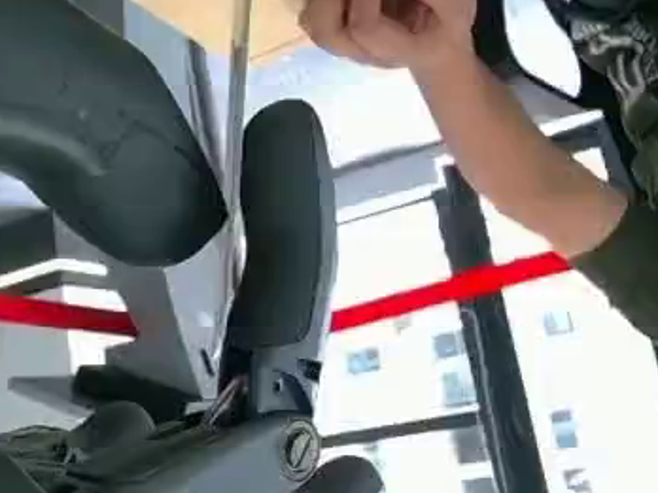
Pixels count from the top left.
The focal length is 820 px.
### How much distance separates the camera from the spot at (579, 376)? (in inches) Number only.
123.4

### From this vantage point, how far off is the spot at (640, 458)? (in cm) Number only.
301.3

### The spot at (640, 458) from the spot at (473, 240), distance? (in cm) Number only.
101.1

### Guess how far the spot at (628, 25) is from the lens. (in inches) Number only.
36.9

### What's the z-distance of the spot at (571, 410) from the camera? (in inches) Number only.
122.7

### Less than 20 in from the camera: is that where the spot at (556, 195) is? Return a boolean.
False

